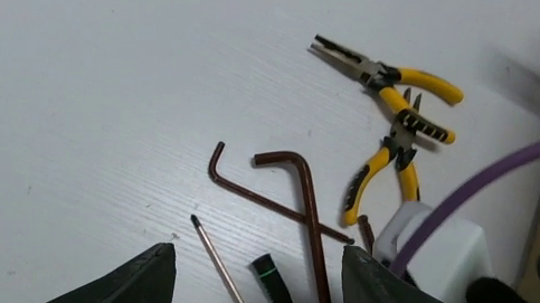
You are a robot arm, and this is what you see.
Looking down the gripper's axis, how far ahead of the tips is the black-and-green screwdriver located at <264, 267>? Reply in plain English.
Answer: About 10.4 centimeters.
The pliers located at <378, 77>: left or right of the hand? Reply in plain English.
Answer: Should be right.
